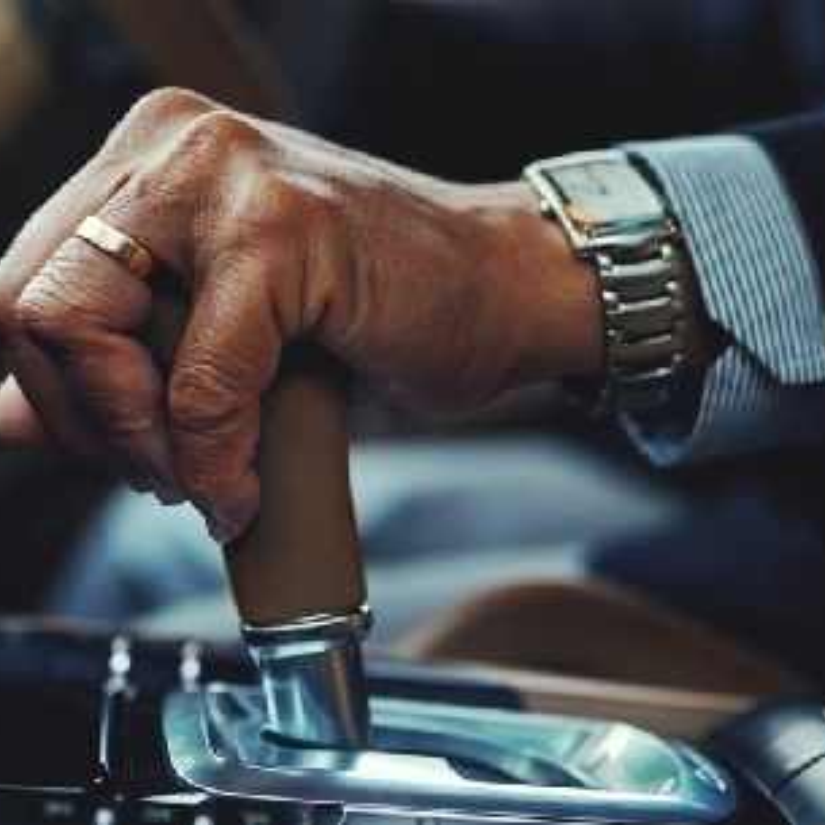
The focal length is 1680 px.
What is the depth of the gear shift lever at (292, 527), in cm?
50.5
